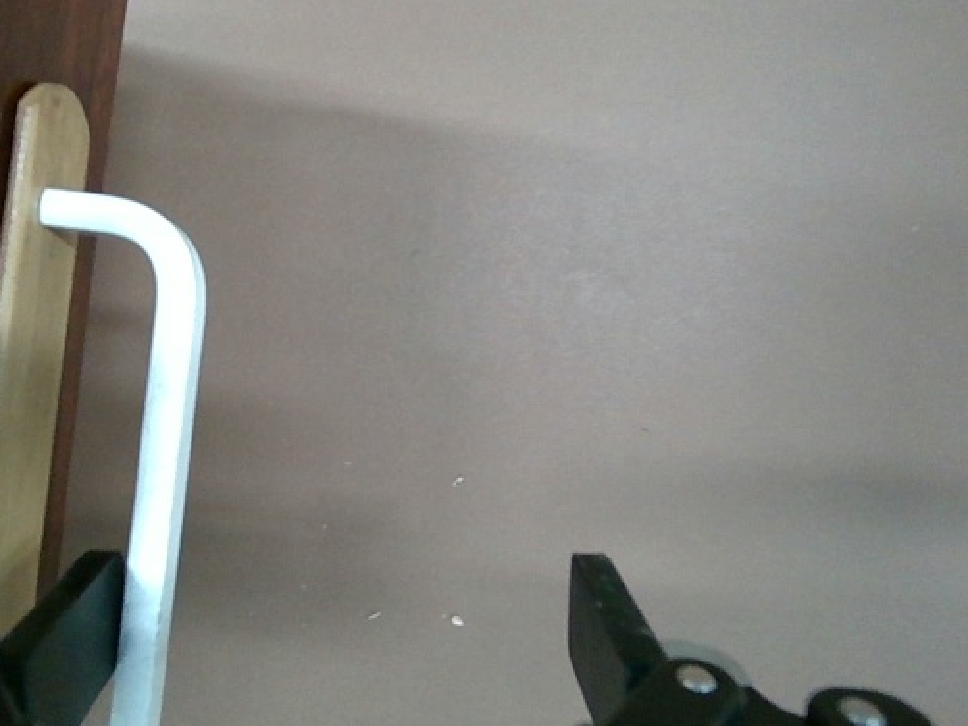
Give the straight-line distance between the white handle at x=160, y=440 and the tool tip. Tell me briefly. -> Roughly 5.7 centimeters.
